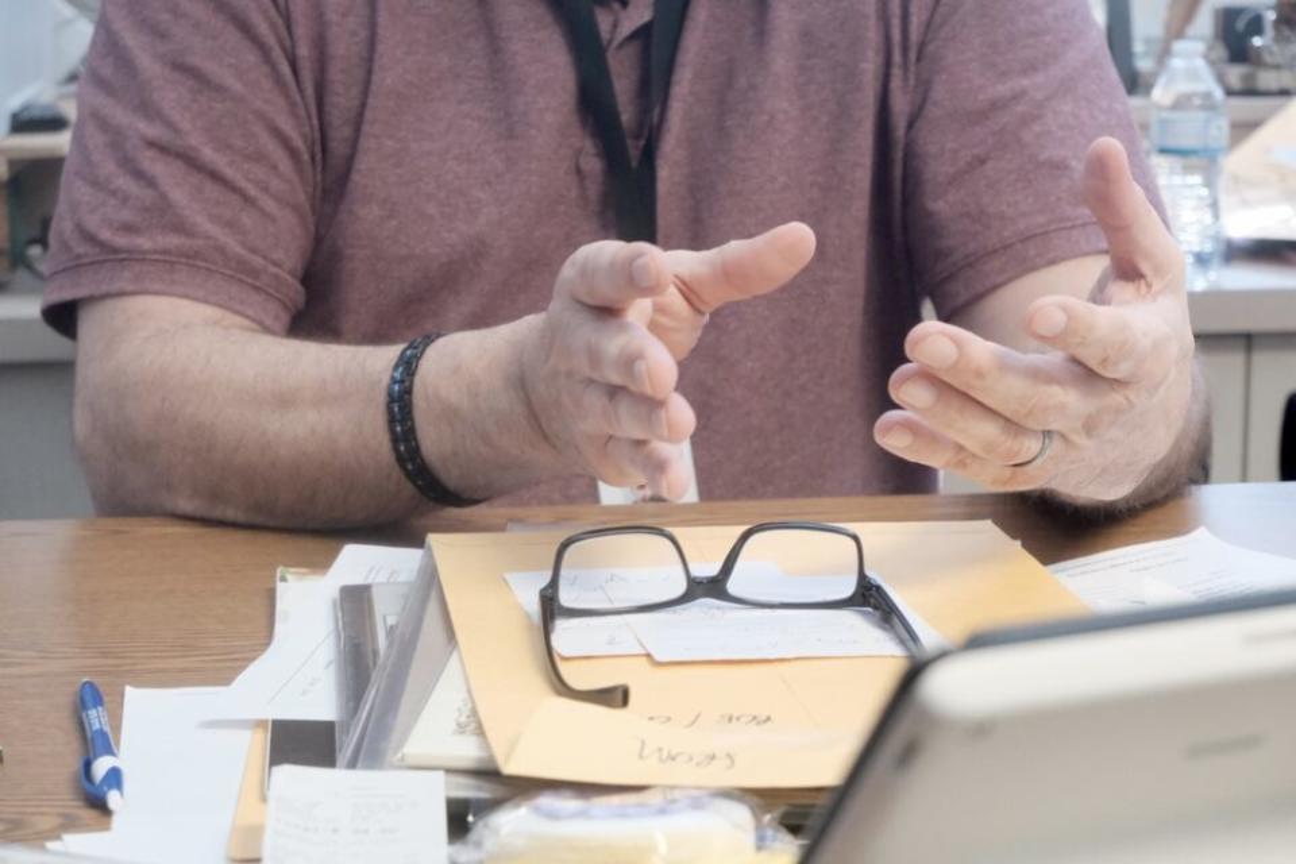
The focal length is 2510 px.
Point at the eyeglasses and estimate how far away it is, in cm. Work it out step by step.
Pixel: (737, 579)
Edges: (540, 593), (875, 579)
Apparent size = √((875 - 540)² + (593 - 579)²) = 335 px
Real size ≈ 14.3 cm
Distance from the camera = focal length · real size / apparent size = 2510 · 14.3 / 335 = 107.1 cm
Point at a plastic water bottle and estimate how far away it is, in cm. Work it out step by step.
Pixel: (1191, 155)
Edges: (1183, 39), (1199, 288)
Apparent size = √((1199 - 1183)² + (288 - 39)²) = 250 px
Real size ≈ 20.4 cm
Distance from the camera = focal length · real size / apparent size = 2510 · 20.4 / 250 = 204.8 cm
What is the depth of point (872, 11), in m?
1.418
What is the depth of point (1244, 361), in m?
1.846
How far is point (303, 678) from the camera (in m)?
1.009
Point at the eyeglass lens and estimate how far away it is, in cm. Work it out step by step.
Pixel: (617, 578)
Edges: (558, 578), (683, 566)
Apparent size = √((683 - 558)² + (578 - 566)²) = 126 px
Real size ≈ 5.4 cm
Distance from the camera = focal length · real size / apparent size = 2510 · 5.4 / 126 = 107.6 cm
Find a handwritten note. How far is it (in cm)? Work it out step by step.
Pixel: (716, 618)
Edges: (517, 598), (938, 639)
Apparent size = √((938 - 517)² + (639 - 598)²) = 423 px
Real size ≈ 17.0 cm
Distance from the camera = focal length · real size / apparent size = 2510 · 17.0 / 423 = 100.9 cm
